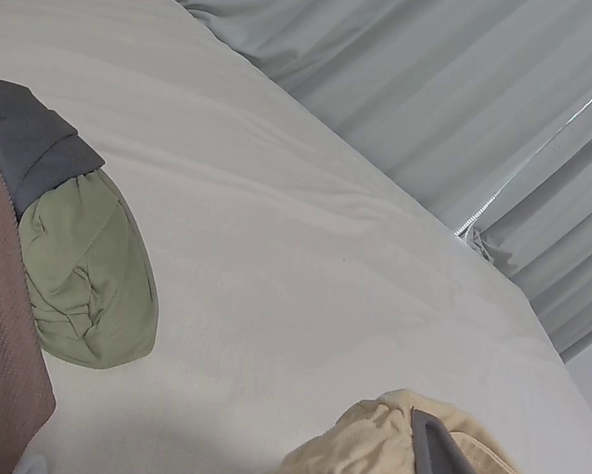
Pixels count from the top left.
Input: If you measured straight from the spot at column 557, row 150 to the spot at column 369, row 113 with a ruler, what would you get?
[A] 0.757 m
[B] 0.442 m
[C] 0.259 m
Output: [A] 0.757 m
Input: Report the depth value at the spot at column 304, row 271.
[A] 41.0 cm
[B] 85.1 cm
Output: [A] 41.0 cm
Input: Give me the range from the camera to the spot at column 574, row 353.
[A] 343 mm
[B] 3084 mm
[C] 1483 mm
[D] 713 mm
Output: [C] 1483 mm
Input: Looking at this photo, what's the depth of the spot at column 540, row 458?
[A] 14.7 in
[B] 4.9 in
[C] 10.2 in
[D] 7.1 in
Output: [A] 14.7 in
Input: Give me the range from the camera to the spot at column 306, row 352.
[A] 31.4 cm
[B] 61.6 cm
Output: [A] 31.4 cm
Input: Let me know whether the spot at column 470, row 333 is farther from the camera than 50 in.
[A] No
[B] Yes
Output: [A] No
